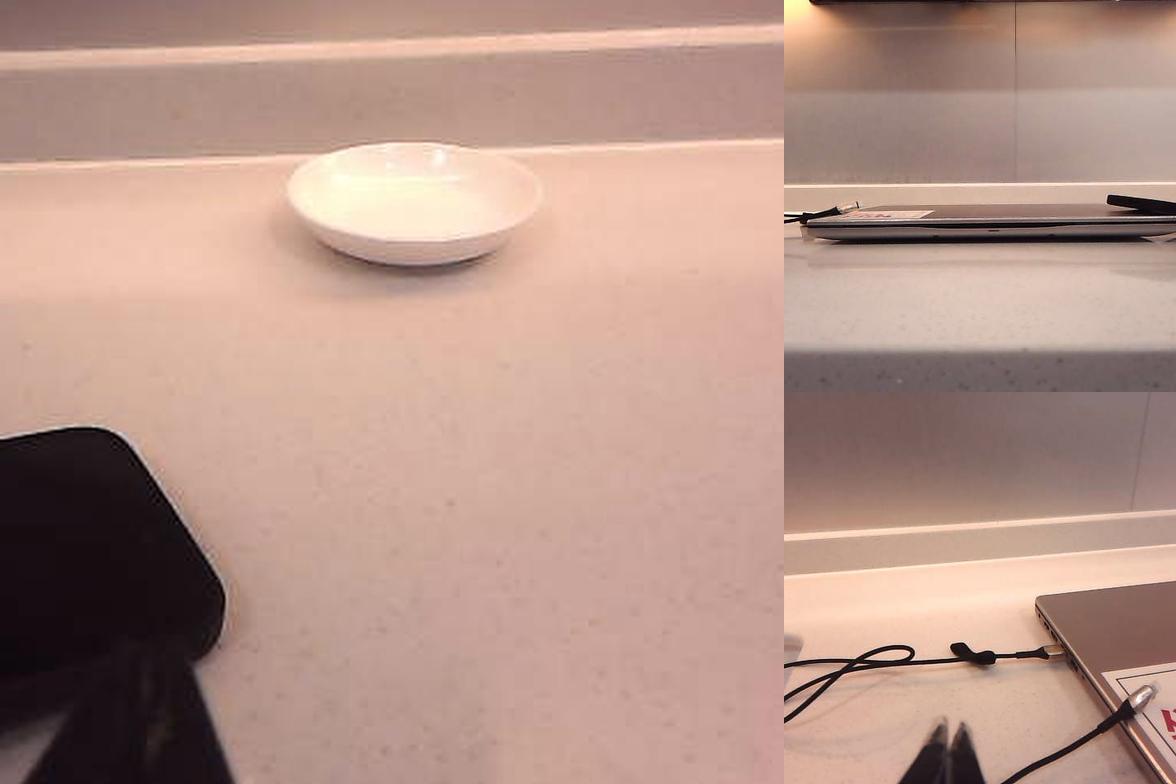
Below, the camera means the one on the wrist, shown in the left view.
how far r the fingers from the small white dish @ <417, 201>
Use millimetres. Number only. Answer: 368
